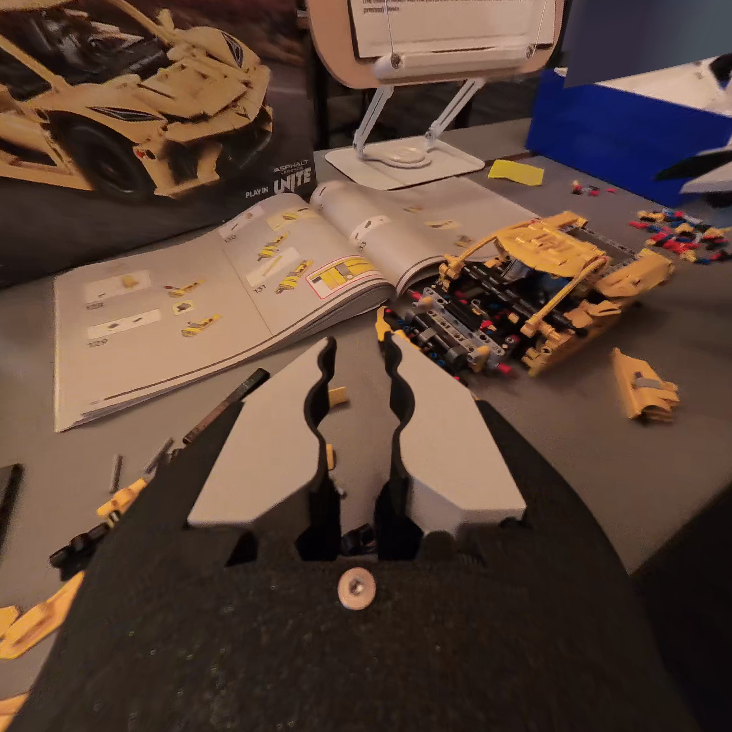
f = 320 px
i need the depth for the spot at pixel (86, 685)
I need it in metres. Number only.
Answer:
0.042
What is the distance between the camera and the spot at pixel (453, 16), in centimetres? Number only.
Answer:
35.1
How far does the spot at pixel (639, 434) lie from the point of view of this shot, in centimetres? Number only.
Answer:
21.8
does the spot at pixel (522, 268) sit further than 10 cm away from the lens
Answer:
Yes.
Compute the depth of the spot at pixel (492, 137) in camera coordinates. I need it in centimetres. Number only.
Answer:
61.4
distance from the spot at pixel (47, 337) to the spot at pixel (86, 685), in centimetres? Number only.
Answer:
31.6
